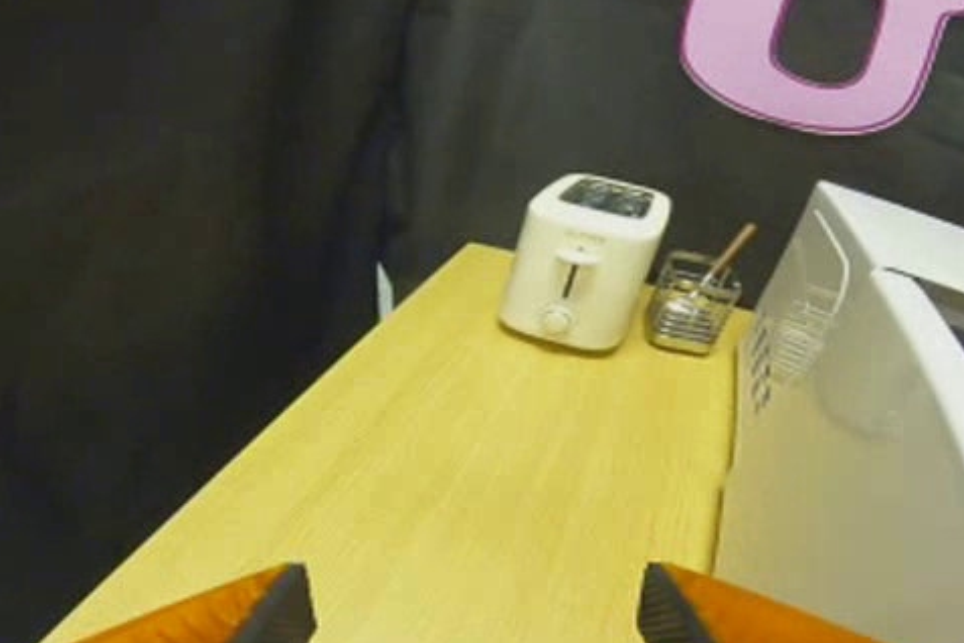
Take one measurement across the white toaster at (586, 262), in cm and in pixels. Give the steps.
Real size ≈ 13.1 cm
Opposite edges: (516, 242), (643, 280)
Size in pixels = sqrt((643 - 516)^2 + (280 - 242)^2) = 133 px
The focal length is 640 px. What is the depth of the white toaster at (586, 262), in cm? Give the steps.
Depth = focal length * real size / size in pixels = 640 * 13.1 / 133 = 63.0 cm
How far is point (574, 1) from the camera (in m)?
0.66
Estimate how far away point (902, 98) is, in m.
0.58
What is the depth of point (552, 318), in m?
0.63
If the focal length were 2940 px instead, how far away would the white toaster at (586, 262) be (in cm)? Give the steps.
Depth = focal length * real size / size in pixels = 2940 * 13.1 / 133 = 289.6 cm
